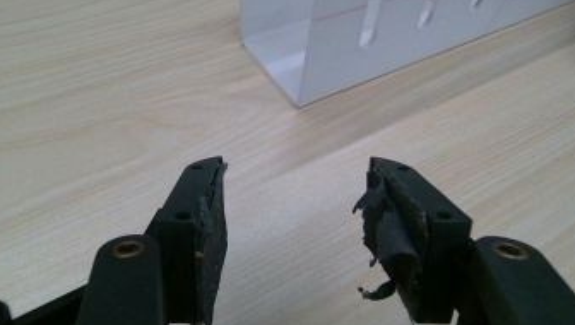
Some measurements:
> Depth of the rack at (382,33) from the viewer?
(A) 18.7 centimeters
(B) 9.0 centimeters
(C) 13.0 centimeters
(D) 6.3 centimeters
A
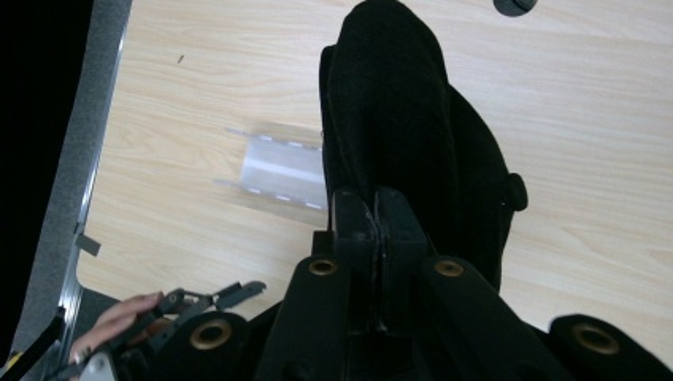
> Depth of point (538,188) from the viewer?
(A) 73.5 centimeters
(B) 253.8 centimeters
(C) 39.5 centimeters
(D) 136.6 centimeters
C
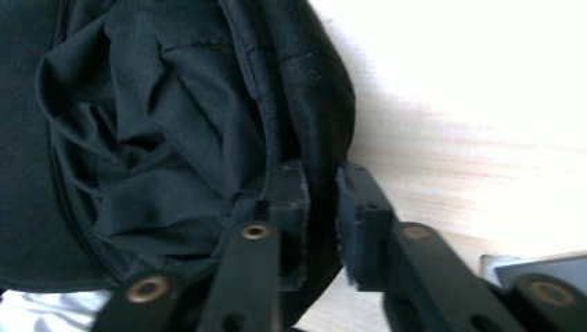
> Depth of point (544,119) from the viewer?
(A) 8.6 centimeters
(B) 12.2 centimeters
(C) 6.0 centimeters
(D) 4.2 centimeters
B
